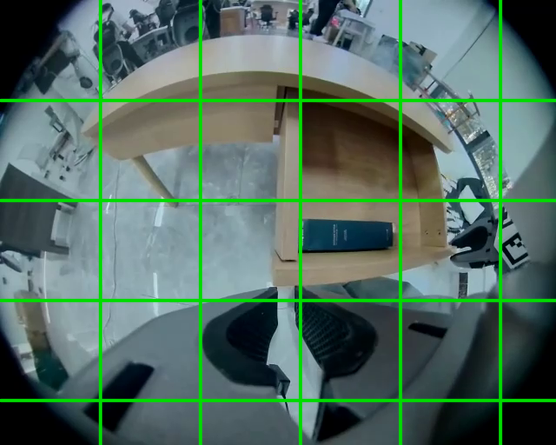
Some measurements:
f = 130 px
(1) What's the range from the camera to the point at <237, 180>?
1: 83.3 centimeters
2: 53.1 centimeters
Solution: 2
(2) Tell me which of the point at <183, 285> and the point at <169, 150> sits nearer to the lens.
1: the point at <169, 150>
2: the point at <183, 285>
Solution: 2
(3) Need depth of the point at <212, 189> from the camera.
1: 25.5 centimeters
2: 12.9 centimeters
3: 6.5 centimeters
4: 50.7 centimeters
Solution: 4
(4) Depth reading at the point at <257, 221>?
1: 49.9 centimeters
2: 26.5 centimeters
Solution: 1
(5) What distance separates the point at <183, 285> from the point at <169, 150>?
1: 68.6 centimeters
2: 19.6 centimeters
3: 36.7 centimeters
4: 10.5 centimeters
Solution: 1
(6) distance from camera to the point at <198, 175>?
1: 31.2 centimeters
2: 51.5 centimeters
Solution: 2
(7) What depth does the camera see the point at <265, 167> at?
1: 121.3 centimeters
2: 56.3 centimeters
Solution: 2
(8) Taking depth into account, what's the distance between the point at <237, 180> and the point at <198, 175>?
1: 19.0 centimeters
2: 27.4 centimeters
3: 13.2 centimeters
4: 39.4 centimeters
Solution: 1
